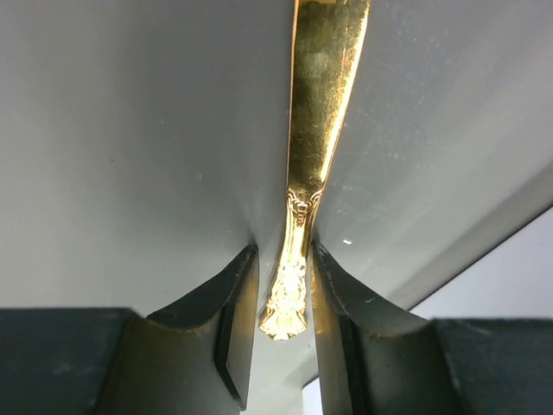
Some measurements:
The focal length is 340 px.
If I'm looking through this camera, how far away is the point at (371, 58) (cm)? A rough figure will do. Answer in JSON. -> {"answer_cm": 10}
between the point at (428, 156) and the point at (363, 290) which is further from camera
Answer in JSON. -> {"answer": "point at (428, 156)"}
Give me the depth of the point at (177, 54). Report lengths in cm. A rough figure will do. Answer in JSON. -> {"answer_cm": 9}
Give an estimate of the distance between the point at (371, 58) and the point at (270, 47). Report lengths in cm. A rough figure will do. Answer in JSON. -> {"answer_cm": 3}
For the log: distance between the point at (363, 290) and the point at (428, 156) (cm)? A rough figure will do. Answer in JSON. -> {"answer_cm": 6}
